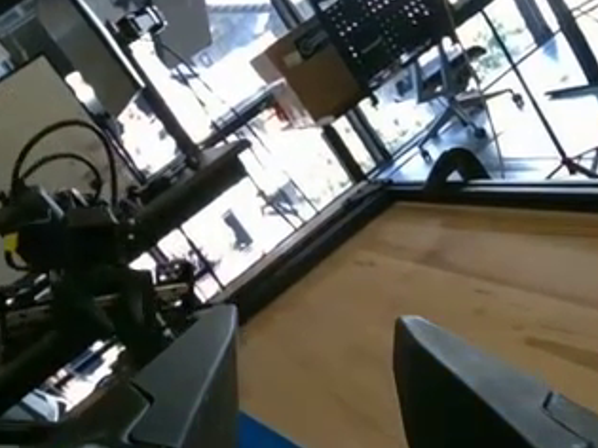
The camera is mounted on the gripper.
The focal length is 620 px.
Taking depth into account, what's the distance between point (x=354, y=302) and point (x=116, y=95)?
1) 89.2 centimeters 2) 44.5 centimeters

1)

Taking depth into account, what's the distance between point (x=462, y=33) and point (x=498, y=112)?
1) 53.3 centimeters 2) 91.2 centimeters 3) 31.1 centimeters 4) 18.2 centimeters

1)

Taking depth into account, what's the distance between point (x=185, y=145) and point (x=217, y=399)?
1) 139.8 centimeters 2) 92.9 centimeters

1)

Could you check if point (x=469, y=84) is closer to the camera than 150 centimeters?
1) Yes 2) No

2)

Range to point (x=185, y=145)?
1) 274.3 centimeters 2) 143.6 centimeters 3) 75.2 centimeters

2)

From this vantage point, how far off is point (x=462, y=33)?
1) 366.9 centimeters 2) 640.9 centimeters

1)

